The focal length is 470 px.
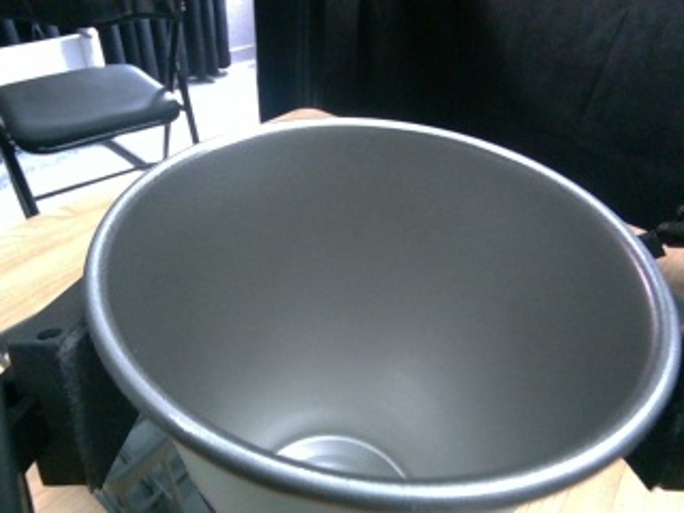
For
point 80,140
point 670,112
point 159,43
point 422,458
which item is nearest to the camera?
point 422,458

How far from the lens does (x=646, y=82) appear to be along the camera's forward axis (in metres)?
1.05

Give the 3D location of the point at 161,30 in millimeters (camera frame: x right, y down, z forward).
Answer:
(-821, -1024, 2045)

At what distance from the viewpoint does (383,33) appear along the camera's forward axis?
1448 millimetres

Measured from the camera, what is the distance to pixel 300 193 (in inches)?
4.52

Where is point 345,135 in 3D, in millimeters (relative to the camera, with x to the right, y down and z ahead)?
(1, -29, 111)

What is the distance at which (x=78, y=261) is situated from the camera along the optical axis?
1.220ft

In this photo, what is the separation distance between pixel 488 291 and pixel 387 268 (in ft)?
0.10

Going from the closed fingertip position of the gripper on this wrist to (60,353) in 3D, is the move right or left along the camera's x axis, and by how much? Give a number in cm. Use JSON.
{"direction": "left", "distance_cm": 4.1}

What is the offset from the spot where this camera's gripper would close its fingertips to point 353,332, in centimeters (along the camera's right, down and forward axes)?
(0.1, 1.5, 2.4)

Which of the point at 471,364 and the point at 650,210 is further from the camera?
the point at 650,210

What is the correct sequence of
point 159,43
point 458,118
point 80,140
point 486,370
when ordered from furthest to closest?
1. point 159,43
2. point 458,118
3. point 80,140
4. point 486,370

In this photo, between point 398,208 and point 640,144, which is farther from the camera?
point 640,144

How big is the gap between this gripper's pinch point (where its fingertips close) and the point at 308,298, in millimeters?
21

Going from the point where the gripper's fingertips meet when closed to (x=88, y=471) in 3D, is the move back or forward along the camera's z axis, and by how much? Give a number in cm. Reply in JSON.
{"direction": "back", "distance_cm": 4.5}

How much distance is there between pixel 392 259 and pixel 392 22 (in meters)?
1.48

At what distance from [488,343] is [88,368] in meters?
0.08

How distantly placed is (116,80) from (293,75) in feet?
1.71

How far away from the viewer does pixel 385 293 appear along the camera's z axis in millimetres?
131

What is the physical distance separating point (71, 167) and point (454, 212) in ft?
6.23

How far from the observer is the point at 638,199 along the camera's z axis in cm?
115.3

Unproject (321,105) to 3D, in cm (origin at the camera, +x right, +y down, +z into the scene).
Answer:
(-7.0, -50.4, 154.9)

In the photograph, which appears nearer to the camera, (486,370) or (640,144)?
(486,370)

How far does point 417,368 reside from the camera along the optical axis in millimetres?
132

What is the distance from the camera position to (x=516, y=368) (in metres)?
0.10

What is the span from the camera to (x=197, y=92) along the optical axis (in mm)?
2210

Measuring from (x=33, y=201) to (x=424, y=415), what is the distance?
3.827ft
